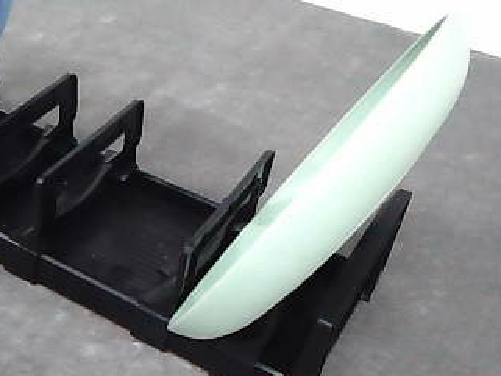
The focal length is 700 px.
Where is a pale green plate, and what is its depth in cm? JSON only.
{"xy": [380, 138], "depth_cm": 25.9}
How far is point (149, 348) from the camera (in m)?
0.398
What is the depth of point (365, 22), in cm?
70.2
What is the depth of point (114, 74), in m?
0.609
